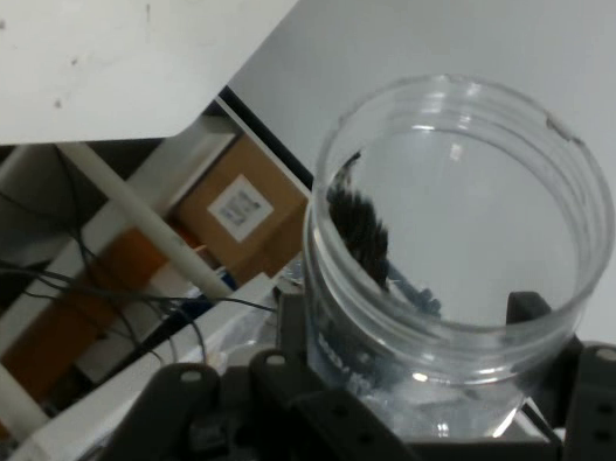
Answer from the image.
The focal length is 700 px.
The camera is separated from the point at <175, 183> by 1.3 metres.
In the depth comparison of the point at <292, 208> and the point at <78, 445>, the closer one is the point at <78, 445>.
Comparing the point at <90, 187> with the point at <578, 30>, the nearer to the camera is the point at <578, 30>.
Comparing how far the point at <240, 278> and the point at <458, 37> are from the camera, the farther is the point at <240, 278>.
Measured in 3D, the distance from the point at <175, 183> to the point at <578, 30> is 0.7 metres.
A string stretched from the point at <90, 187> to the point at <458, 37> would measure 0.8 metres.
